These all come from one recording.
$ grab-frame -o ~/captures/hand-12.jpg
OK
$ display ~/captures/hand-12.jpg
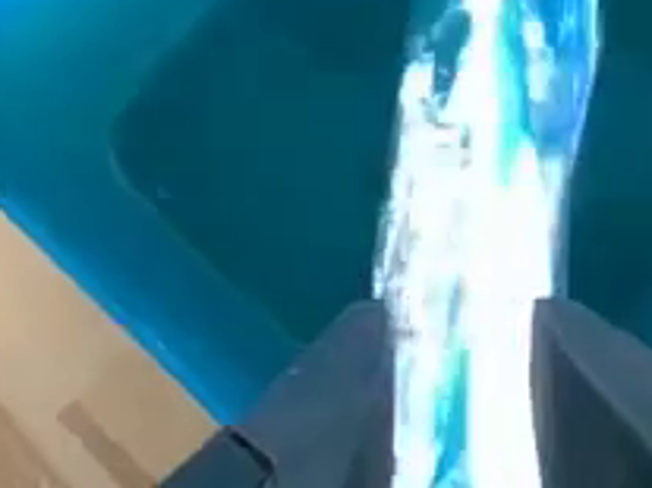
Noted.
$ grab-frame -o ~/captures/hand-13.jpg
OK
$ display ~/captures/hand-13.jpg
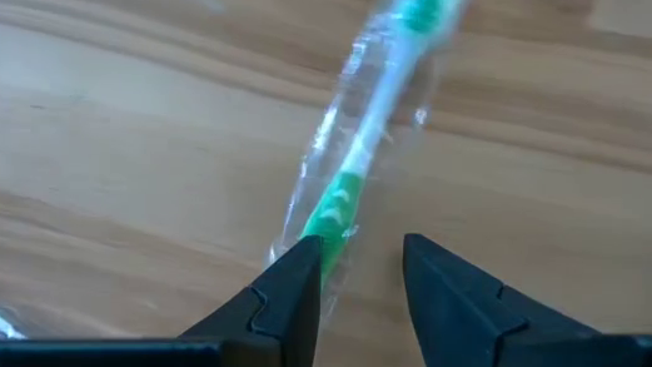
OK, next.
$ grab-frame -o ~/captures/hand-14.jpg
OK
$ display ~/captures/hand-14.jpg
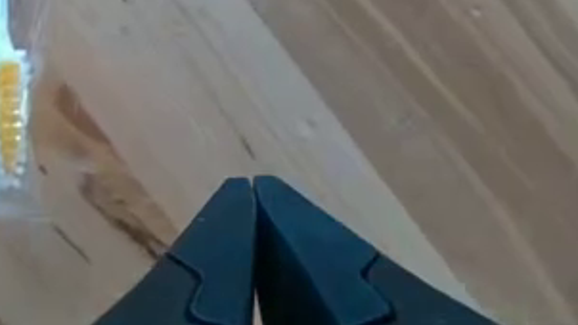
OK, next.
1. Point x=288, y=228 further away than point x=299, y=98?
no
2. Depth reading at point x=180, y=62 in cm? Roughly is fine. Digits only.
13
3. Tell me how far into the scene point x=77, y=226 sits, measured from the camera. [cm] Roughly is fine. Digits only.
14
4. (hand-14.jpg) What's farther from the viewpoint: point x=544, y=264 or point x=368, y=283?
point x=544, y=264
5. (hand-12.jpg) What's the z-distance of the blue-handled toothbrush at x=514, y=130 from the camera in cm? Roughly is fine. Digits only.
15
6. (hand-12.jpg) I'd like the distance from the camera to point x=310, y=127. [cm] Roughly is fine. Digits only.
21
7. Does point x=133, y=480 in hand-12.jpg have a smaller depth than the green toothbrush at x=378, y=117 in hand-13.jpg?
no
